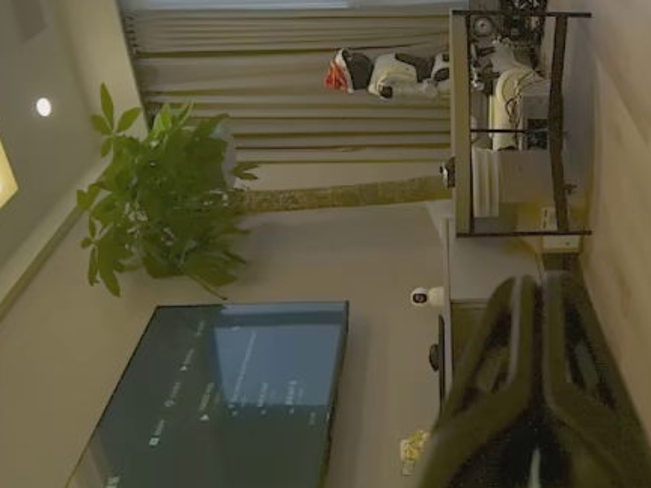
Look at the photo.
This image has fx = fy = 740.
How long would a straight line from point x=430, y=348 to the potted plant at x=166, y=199 be? Give it in metres. Reply in plain English.
Answer: It's about 1.74 m.
From the camera's point of view, is the potted plant at x=166, y=199 more than 2 m away? Yes or no?
Answer: Yes
Note to self: check how much farther point x=77, y=9 is from the camera than point x=56, y=359. Give it in metres. Reply in plain English.
Answer: About 0.72 m further away.
